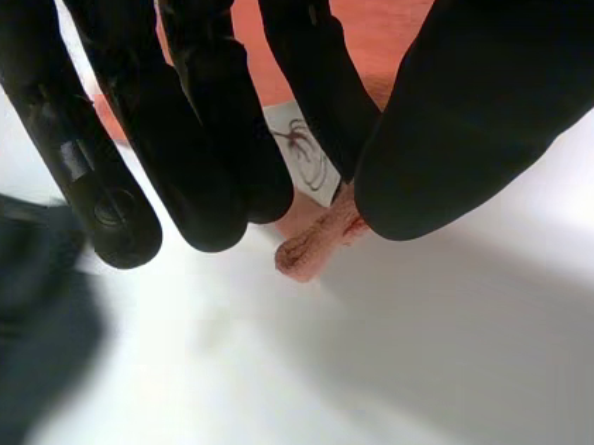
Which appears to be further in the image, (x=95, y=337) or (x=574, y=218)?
(x=95, y=337)

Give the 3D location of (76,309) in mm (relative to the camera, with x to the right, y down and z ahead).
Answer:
(-136, 54, 335)

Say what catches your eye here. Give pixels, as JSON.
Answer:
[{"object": "small white label", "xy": [304, 158]}]

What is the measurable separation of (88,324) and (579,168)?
27.5cm

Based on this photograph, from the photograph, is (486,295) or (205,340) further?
(205,340)

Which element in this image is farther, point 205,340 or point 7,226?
point 7,226

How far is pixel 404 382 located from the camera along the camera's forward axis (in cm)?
22.9

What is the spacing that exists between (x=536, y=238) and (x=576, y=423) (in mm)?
71

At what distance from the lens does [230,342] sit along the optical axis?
281mm

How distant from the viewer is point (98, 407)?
1.032 ft

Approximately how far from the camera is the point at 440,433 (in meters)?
0.21

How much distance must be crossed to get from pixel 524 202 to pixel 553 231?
0.056 ft

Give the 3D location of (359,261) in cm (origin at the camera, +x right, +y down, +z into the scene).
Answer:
(2.8, 1.8, 25.6)

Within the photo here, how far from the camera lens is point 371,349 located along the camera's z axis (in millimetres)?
240

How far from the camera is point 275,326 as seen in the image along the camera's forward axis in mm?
269

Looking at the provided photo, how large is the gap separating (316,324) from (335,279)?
0.074 feet

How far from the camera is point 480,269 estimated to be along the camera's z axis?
0.757 ft

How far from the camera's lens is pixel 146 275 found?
13.30 inches
